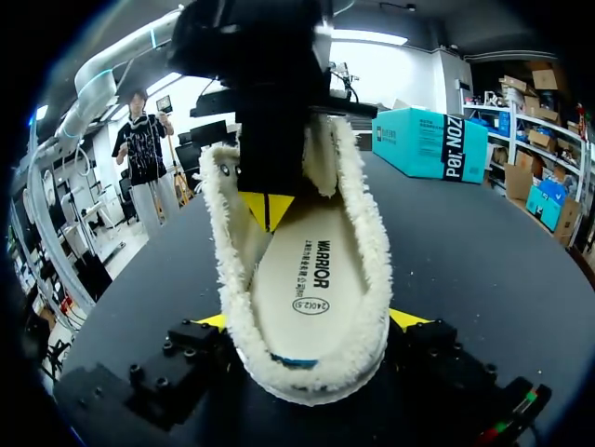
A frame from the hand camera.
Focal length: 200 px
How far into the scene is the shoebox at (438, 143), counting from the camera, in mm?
That's 300 millimetres.
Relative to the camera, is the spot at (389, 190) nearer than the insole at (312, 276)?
nope
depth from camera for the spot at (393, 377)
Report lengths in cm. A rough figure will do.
Somewhere near 7 centimetres.
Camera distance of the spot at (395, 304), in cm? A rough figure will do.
Depth: 12 centimetres.
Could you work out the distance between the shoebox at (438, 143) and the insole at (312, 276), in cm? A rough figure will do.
Around 39 centimetres.
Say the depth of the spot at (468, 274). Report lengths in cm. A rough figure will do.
Maybe 12 centimetres.
